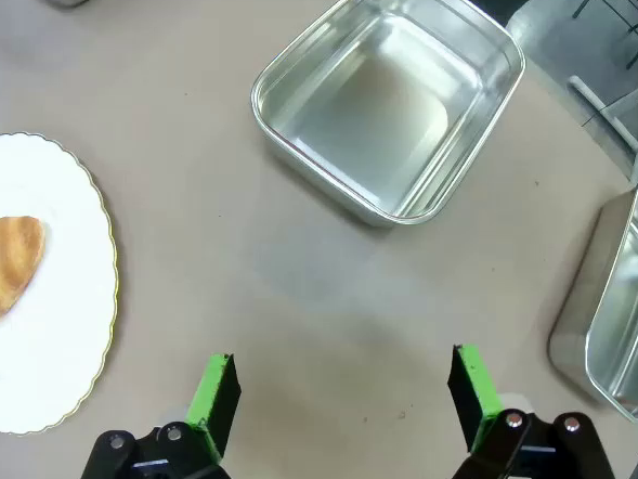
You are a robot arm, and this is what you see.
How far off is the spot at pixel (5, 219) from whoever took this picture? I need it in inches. 8 inches.
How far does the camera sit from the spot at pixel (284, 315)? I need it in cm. 25 centimeters.
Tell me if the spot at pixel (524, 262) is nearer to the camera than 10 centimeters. No.
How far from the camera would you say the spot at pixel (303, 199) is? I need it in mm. 260 millimeters.
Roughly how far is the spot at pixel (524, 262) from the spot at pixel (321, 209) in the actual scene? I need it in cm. 16 centimeters.
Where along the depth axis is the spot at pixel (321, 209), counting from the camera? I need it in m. 0.26 meters.
